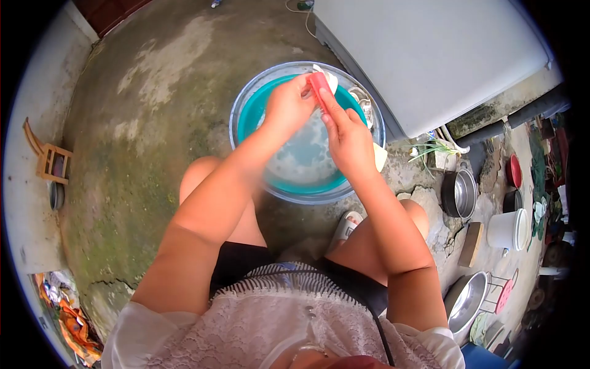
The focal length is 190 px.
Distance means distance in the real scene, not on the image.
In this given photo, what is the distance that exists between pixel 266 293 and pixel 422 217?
36.7 centimetres

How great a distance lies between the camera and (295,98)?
0.279m

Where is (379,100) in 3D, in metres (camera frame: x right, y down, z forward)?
(0.413, -0.389, 0.764)

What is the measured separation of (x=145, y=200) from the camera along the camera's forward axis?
744 mm

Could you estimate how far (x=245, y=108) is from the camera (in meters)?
0.473

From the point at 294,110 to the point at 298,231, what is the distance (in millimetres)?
582

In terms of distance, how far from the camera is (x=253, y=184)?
0.980ft

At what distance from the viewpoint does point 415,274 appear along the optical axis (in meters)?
0.263

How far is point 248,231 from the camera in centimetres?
38.7

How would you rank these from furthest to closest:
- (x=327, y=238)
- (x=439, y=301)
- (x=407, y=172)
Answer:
1. (x=407, y=172)
2. (x=327, y=238)
3. (x=439, y=301)

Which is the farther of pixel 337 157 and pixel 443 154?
pixel 443 154

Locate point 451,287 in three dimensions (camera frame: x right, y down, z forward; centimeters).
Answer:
(114.0, 74.8, 82.0)

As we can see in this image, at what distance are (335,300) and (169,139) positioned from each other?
3.213 feet

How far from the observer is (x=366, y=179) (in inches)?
11.31

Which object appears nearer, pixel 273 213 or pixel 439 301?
pixel 439 301

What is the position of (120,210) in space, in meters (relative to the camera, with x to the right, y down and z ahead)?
(-0.969, 0.157, 0.724)

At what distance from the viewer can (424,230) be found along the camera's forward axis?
13.57 inches

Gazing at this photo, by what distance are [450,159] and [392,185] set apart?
0.475 meters

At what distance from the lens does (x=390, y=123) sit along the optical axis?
30.94 inches

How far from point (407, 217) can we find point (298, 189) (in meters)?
0.327

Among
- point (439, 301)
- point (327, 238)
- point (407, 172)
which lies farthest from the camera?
point (407, 172)

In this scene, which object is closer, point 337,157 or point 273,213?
point 337,157

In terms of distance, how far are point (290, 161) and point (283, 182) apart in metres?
0.063
